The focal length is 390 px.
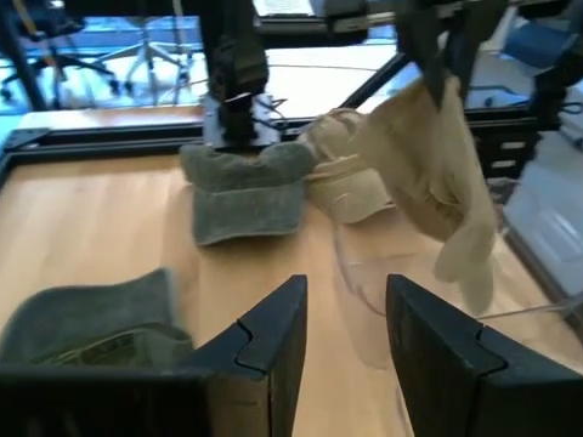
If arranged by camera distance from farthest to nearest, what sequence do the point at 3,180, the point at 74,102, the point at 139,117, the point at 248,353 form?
1. the point at 74,102
2. the point at 139,117
3. the point at 3,180
4. the point at 248,353

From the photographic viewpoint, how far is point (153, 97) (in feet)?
8.105

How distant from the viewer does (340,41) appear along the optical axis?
1.101 feet

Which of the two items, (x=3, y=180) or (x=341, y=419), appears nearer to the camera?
(x=341, y=419)

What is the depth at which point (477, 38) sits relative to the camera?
282 millimetres

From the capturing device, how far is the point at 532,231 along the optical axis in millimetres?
547

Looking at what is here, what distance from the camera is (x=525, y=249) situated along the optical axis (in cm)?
52.8

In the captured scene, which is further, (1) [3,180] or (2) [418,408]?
(1) [3,180]

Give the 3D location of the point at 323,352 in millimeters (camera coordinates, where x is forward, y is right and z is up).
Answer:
(418, 35, -144)

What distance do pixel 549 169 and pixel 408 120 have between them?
2.355m

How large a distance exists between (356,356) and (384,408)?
5.9cm

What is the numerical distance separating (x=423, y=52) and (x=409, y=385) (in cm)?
26.9

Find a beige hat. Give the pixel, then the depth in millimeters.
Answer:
[430,159], 322 millimeters

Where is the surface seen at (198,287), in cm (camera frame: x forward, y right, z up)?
(48.0, -11.1, -8.3)

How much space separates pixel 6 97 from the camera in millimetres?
2618

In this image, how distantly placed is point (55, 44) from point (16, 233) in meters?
2.452

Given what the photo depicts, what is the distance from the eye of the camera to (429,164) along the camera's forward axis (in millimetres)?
325

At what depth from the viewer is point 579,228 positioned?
183.4cm
